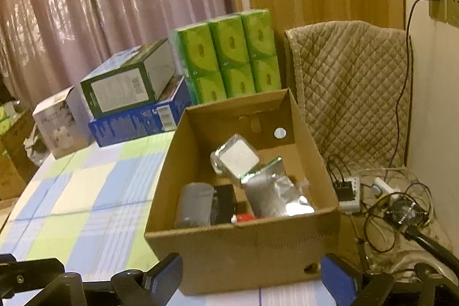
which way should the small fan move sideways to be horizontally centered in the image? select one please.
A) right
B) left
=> B
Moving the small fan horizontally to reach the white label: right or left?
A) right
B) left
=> B
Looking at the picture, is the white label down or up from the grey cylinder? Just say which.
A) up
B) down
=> A
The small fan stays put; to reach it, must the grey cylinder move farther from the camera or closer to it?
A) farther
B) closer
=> A
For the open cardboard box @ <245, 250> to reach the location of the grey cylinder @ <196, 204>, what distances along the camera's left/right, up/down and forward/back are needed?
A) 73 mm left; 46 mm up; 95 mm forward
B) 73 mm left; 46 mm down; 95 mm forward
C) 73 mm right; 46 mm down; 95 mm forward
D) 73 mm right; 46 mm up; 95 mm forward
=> A
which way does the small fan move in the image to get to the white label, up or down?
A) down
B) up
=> B
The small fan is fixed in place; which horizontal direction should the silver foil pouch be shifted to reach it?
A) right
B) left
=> A
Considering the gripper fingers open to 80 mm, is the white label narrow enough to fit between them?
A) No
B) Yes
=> B
